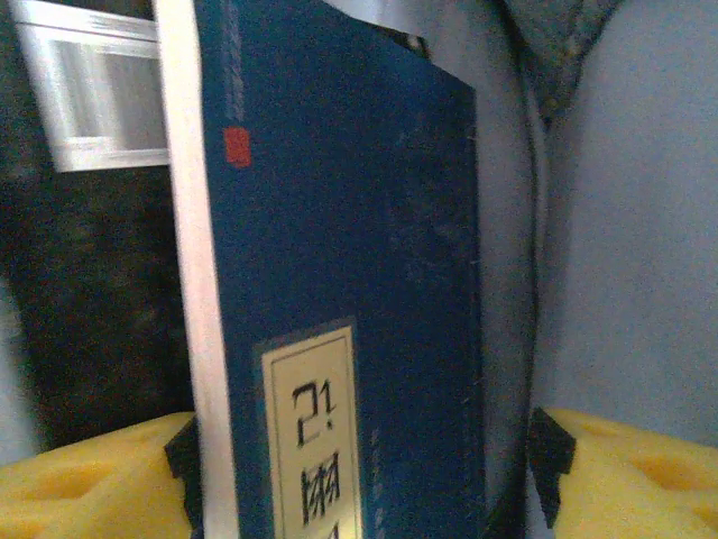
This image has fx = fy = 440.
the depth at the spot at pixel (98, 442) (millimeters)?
The depth is 76 mm.
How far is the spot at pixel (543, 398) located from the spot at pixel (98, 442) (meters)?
Somewhere around 0.187 m.
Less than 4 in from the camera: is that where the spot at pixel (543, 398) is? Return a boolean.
false
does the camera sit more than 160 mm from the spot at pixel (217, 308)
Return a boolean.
false
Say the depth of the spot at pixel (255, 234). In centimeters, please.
Depth: 8.0 cm.
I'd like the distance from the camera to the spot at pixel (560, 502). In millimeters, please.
Roughly 84 mm.
